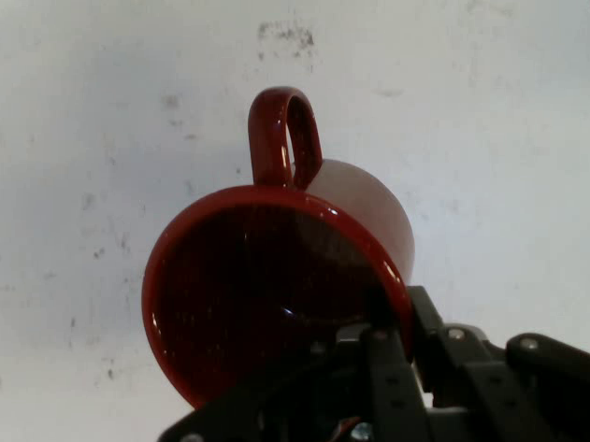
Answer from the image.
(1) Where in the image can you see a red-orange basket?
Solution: no red-orange basket in view
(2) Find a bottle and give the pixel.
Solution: no bottle in view
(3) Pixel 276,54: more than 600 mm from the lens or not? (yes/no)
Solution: no
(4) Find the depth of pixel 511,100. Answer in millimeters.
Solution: 330 mm
